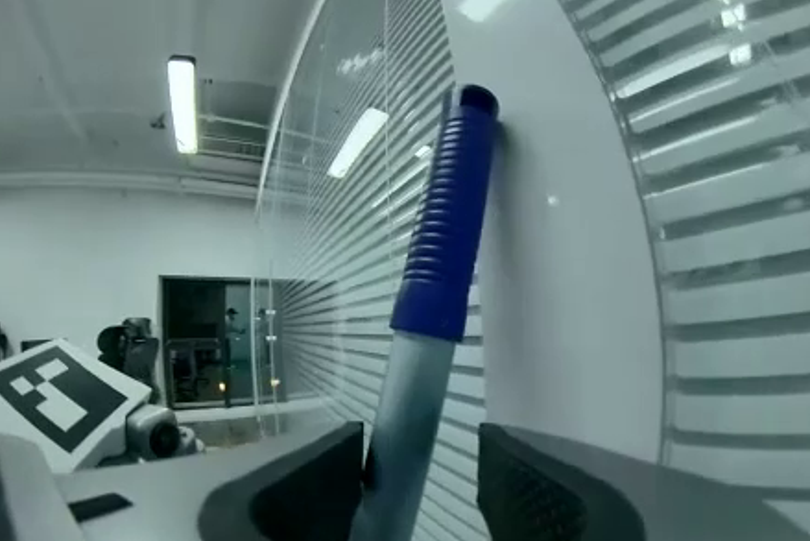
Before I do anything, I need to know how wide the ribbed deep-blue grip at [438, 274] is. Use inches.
About 1.0in

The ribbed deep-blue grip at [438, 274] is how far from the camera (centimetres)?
About 10.3cm

